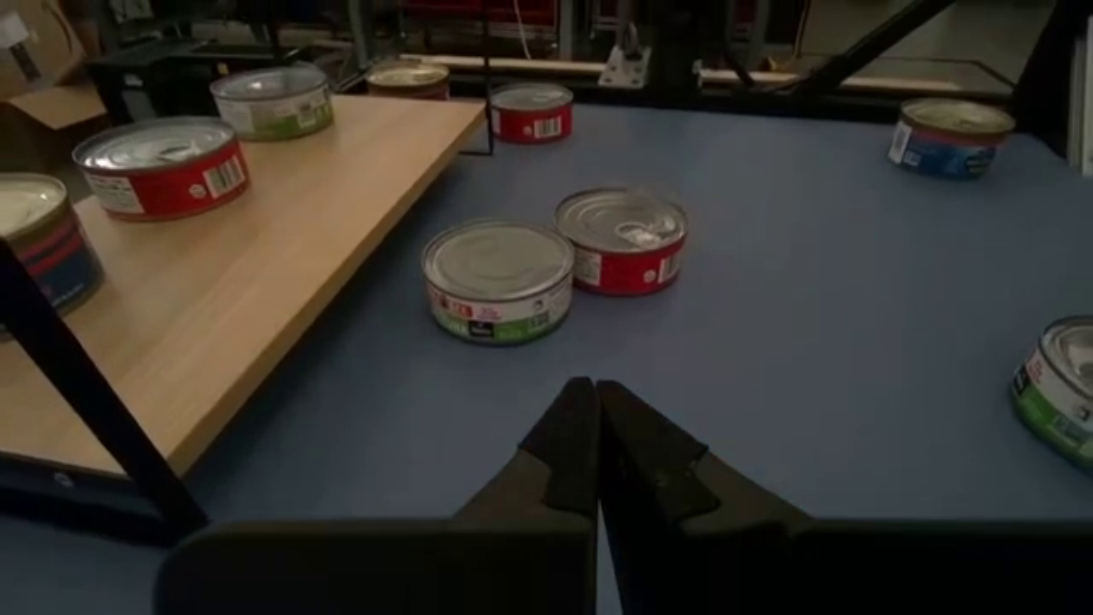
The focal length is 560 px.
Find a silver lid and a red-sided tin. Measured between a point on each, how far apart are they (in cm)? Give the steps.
Silver lid: pixel (496, 258), depth ~ 30.9 cm
Red-sided tin: pixel (164, 168), depth ~ 30.8 cm
Offset across the image ~ 19.4 cm
Depth offset = 30.9 - 30.8 = 0.1 cm
Straight-line distance = sqrt(offset across the image**2 + depth offset**2) = sqrt(19.4**2 + 0.1**2) = 19.4 cm
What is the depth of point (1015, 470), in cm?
23.4
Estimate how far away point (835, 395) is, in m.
0.27
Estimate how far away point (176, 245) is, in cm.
29.8
